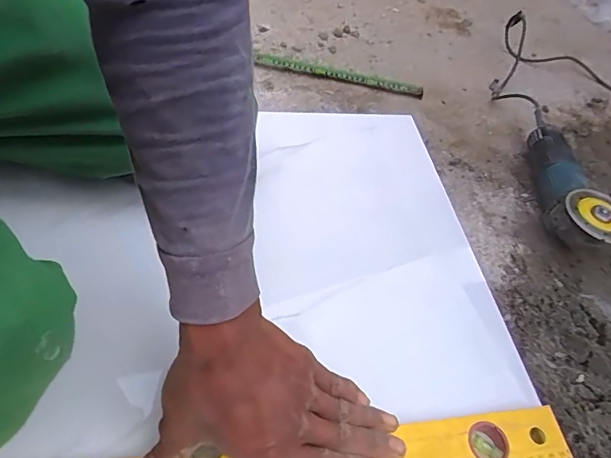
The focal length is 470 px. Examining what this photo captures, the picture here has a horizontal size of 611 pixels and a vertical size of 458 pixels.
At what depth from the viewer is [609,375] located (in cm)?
54.1

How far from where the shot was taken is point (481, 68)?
1035 mm

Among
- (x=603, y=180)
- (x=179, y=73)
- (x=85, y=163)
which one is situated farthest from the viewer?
(x=603, y=180)

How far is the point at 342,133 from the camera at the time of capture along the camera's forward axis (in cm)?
73.2

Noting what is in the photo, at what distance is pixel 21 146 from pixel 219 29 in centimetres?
30.4

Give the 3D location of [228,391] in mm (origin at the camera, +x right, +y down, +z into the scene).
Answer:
(-47, 100, 292)

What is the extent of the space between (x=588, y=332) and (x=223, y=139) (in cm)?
54.9

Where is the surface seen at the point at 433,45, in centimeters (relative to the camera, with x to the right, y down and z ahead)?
(29.2, -41.9, 107.8)

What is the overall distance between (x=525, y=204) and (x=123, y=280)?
61.2 cm

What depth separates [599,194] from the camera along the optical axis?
67.2 cm

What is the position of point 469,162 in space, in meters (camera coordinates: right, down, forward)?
(0.278, -0.112, 0.797)

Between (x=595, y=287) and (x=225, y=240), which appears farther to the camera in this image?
(x=595, y=287)

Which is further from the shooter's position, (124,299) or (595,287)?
(595,287)

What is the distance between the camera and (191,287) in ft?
0.87

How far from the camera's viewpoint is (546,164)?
2.604ft

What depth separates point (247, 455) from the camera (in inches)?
12.14

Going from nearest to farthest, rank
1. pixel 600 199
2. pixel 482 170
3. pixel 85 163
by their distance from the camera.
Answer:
pixel 85 163 → pixel 600 199 → pixel 482 170

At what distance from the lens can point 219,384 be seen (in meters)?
0.29

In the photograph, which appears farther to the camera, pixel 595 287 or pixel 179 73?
pixel 595 287

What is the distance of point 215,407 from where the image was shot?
291mm

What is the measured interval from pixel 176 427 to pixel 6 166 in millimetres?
307

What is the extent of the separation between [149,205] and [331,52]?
798 mm

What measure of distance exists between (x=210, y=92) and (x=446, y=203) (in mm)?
416
